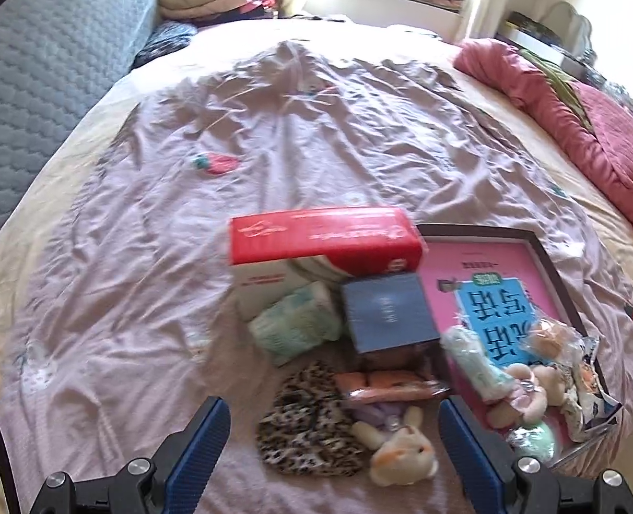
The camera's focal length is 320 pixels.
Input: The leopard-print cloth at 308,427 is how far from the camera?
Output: 0.237m.
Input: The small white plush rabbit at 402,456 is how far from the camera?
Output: 0.207m.
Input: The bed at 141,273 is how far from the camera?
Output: 0.336m.
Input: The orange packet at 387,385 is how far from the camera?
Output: 0.244m.
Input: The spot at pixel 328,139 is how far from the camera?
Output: 0.527m.
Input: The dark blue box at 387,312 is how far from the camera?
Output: 0.265m.
